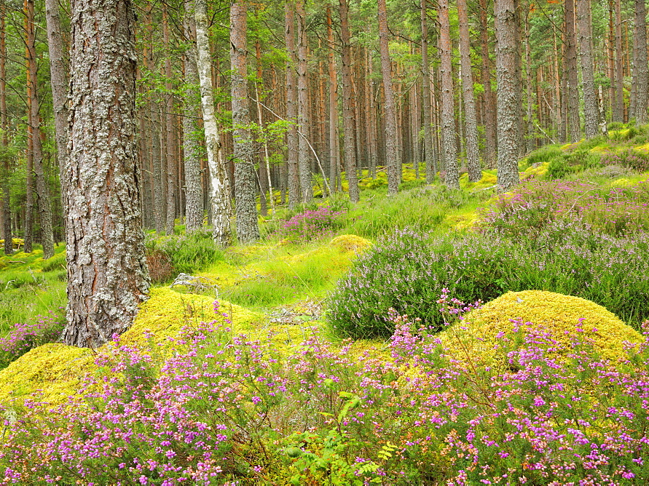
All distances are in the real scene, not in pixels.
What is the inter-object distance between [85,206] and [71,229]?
269 mm

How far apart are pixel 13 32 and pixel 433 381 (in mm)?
25412

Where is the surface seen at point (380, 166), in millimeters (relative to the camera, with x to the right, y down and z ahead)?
(5473, -7420, 40935)

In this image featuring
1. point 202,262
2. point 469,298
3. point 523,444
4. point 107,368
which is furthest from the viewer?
point 202,262

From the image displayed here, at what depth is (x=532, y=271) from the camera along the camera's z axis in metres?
3.92

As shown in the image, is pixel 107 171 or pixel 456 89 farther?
pixel 456 89

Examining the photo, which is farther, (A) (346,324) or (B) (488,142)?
(B) (488,142)

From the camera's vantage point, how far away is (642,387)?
5.77ft

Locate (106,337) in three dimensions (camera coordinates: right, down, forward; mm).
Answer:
(-2027, 885, 3925)

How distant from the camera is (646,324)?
223 centimetres

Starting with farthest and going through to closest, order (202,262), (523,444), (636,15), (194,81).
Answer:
(636,15) → (194,81) → (202,262) → (523,444)

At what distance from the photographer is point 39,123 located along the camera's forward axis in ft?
56.6

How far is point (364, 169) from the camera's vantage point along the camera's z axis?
4326 centimetres

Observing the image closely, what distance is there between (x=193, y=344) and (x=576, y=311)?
276cm

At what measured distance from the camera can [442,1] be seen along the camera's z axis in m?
16.3

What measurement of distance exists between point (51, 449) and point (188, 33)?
11777 millimetres

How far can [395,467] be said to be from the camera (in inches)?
76.1

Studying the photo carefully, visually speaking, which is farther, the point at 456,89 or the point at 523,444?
the point at 456,89

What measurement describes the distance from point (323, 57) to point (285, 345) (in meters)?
29.4

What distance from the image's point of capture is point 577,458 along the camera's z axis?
4.87 feet

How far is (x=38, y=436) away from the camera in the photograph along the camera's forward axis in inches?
91.9

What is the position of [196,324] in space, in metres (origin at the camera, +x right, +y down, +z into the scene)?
(-1.10, 0.70, 3.62)

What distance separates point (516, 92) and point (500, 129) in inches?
485
